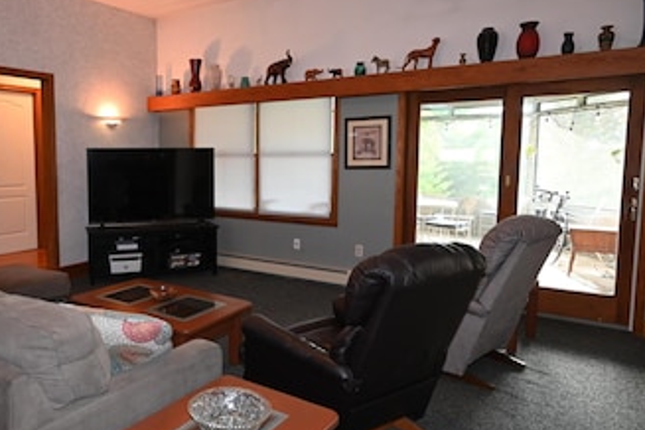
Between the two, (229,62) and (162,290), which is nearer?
(162,290)

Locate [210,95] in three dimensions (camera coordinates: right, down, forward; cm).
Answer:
(-136, -141, 560)

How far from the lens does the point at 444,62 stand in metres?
4.89

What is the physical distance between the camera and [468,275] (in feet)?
7.31

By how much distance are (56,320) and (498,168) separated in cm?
424

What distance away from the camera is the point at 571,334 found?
436 cm

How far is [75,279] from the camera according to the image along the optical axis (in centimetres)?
512

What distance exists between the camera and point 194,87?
5733 mm

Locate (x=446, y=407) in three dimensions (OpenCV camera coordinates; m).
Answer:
(0.63, 1.07, 3.01)

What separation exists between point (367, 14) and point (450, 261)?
147 inches

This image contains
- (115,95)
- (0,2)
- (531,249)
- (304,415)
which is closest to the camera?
(304,415)

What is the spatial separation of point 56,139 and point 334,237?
3.20m

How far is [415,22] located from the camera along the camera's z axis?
498 cm

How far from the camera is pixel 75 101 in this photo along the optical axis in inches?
198

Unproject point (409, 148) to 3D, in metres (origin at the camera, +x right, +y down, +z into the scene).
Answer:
(0.76, -0.65, 5.09)

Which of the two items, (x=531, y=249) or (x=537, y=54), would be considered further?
(x=537, y=54)

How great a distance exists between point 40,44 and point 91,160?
1321 millimetres

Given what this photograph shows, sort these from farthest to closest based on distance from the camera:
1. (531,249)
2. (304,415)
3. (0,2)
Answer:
(0,2)
(531,249)
(304,415)

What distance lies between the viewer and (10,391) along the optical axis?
117cm

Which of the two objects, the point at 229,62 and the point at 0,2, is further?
the point at 229,62

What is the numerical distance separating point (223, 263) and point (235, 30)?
9.28ft

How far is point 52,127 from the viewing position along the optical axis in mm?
4765

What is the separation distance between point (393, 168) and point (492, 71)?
3.92 feet
